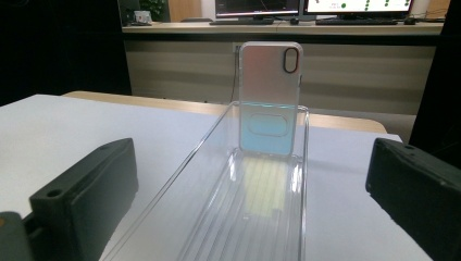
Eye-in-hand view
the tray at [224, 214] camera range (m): 0.239
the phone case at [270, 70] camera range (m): 0.283
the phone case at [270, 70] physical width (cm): 7.3
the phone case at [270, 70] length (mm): 143
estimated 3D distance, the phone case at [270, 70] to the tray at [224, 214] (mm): 172
